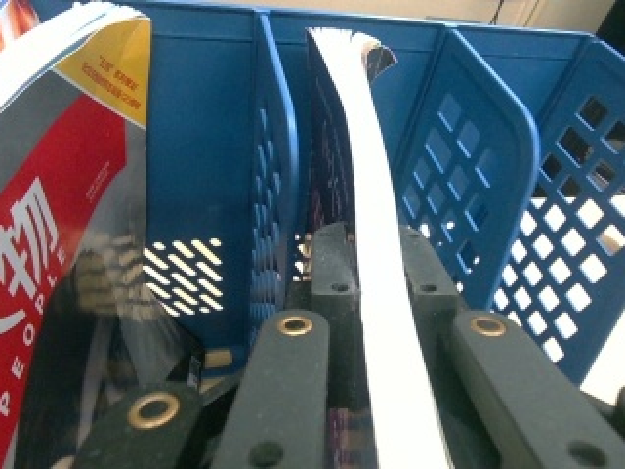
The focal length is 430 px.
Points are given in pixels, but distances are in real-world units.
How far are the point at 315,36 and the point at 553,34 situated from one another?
12.3 centimetres

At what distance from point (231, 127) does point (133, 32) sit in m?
0.060

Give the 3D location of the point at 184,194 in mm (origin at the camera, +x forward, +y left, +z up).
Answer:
(223, 67, 21)

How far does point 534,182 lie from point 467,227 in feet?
0.131

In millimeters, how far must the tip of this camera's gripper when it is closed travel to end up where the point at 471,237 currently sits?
83

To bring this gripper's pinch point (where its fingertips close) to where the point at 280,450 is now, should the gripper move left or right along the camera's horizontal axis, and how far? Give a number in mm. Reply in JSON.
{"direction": "left", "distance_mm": 16}

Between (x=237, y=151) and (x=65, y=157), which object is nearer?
(x=65, y=157)

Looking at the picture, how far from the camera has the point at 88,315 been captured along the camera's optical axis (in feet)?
0.554

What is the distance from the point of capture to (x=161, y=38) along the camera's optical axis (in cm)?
16.2

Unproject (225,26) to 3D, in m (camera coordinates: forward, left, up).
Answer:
(0.164, 0.034, 0.080)

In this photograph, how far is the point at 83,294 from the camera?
0.530 ft

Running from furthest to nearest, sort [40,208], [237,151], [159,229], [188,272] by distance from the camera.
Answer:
1. [188,272]
2. [159,229]
3. [237,151]
4. [40,208]

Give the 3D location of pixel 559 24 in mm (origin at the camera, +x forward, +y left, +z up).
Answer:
(1507, -899, 764)

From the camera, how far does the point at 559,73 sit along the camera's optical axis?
0.712 ft

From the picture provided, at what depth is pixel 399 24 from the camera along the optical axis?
0.589 ft

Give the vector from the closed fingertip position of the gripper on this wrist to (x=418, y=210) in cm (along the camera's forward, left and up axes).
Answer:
(10.4, -4.2, 2.0)

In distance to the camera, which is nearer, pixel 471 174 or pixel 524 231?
pixel 471 174

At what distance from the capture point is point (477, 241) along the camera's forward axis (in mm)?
171

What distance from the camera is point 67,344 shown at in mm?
148

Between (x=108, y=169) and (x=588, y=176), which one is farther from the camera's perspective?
(x=588, y=176)

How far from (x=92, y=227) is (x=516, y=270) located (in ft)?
0.783

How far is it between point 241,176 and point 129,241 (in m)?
0.065

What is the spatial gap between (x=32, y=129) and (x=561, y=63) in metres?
0.233

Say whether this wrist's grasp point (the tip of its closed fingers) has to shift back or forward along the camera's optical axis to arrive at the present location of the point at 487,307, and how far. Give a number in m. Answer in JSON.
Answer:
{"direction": "forward", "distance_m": 0.056}

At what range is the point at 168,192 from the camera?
219 mm

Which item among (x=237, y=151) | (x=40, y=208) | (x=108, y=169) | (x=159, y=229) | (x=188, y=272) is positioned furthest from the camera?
(x=188, y=272)

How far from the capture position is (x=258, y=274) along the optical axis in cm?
22.3
